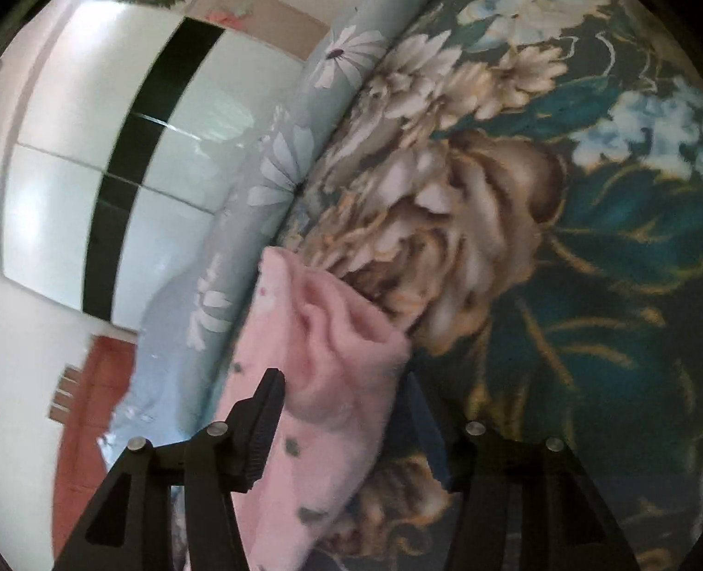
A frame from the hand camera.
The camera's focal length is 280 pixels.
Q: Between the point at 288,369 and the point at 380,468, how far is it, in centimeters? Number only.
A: 6.9
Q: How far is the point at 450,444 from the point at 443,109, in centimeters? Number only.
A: 21.3
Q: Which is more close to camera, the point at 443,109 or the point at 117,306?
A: point at 443,109
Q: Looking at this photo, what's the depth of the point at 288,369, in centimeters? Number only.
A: 12.0
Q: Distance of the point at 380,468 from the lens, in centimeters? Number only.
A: 12.0
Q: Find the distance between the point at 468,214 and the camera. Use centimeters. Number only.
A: 13.3
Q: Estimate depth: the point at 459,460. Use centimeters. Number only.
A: 6.5
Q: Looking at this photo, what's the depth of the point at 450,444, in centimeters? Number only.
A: 6.8
